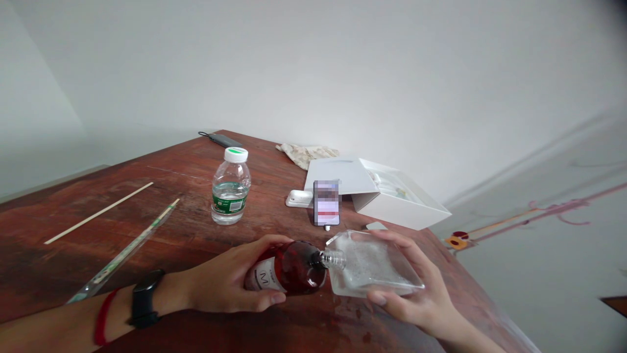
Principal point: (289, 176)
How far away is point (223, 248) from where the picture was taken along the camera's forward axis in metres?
0.282

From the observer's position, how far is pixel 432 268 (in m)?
0.169

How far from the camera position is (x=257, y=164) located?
610mm

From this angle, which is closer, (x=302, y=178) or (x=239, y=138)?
(x=302, y=178)

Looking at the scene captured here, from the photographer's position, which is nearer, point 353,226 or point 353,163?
point 353,226

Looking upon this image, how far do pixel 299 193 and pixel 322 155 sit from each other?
43.6 cm

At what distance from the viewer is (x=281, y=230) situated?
353 mm

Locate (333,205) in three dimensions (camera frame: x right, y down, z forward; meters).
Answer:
(0.116, 0.103, 0.403)

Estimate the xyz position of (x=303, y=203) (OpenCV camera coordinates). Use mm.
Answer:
(38, 101, 420)

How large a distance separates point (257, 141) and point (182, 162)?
455 mm

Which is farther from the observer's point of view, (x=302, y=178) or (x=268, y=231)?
(x=302, y=178)

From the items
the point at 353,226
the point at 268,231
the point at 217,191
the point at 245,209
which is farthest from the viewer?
the point at 353,226

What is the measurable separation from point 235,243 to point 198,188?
21.5 cm

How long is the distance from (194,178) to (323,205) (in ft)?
1.218

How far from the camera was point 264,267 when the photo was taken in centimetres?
19.5

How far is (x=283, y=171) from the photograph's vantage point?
61.0 centimetres

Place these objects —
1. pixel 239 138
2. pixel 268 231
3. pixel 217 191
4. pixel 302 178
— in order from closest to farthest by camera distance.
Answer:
pixel 217 191 < pixel 268 231 < pixel 302 178 < pixel 239 138

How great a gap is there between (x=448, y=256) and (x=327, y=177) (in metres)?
0.439

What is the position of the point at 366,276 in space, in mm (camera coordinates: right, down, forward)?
(85, 147, 168)

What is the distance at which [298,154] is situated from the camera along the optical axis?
28.40 inches

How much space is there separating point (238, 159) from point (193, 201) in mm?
234

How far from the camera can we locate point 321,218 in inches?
14.87

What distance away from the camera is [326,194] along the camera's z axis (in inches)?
15.78
